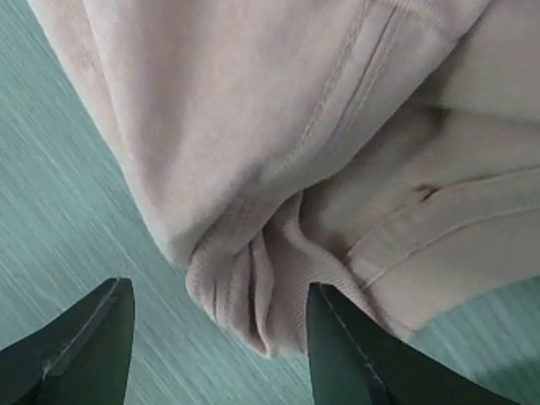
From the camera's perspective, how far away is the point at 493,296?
0.158 metres

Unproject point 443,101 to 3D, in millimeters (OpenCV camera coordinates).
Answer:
(35, -20, 131)

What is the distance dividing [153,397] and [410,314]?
0.426 ft

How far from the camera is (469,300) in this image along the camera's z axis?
162mm

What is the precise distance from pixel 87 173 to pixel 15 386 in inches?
5.27

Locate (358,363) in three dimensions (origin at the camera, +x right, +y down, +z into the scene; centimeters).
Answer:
(1.3, 2.4, 9.4)

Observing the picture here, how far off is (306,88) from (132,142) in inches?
1.58

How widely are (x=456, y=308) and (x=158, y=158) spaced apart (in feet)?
0.277

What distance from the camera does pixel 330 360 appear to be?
11.4 centimetres

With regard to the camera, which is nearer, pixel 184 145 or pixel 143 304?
pixel 184 145

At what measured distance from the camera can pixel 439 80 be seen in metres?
0.129

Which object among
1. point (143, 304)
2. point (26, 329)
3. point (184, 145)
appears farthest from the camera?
point (26, 329)

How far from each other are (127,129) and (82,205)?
0.088 m

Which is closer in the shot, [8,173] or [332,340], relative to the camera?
[332,340]

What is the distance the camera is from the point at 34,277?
0.250 meters

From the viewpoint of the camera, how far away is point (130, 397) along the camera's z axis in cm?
25.8

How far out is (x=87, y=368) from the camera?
0.098m

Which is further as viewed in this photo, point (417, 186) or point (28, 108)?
point (28, 108)

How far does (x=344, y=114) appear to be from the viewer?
12.3 centimetres

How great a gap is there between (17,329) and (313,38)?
0.218 m

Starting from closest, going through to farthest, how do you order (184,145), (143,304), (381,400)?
1. (381,400)
2. (184,145)
3. (143,304)

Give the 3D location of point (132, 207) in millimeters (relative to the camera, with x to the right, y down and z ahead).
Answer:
(-44, 2, 203)

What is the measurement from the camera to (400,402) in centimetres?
7.8
